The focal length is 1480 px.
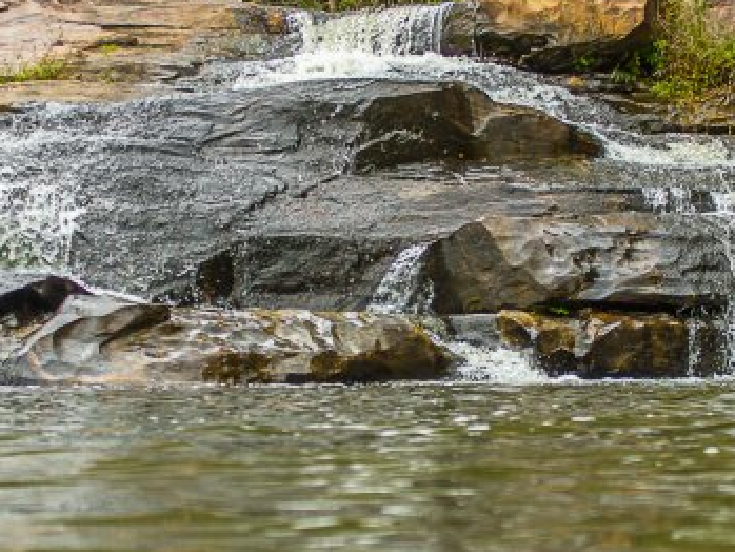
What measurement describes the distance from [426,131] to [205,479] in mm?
8608

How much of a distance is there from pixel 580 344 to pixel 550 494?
5.45 metres

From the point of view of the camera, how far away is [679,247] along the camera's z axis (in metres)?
9.68

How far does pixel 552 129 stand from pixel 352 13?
4.82m

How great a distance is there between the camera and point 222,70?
1520cm

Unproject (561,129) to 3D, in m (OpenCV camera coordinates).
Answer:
(1.64, -1.24, 12.57)

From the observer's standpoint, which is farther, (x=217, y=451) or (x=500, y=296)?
(x=500, y=296)

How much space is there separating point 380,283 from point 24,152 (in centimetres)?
343

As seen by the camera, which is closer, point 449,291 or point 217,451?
point 217,451

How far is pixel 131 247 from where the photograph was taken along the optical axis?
10890mm

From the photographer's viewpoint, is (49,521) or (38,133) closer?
(49,521)

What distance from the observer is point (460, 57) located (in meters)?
15.4

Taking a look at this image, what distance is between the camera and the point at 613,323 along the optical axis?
8990 millimetres

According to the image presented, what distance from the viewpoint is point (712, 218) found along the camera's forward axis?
32.8ft

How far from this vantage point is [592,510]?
3180 mm

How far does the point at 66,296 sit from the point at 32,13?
8.20 meters

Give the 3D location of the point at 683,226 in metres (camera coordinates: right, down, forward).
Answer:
(2.11, -0.33, 9.86)

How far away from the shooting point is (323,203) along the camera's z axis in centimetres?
1105

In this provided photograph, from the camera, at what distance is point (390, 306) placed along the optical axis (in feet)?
33.0

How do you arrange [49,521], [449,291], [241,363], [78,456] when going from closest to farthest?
[49,521], [78,456], [241,363], [449,291]

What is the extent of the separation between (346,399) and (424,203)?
4.25 metres

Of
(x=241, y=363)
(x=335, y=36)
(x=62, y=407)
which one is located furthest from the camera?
(x=335, y=36)

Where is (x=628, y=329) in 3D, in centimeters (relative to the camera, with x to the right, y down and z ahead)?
(160, 33, 900)
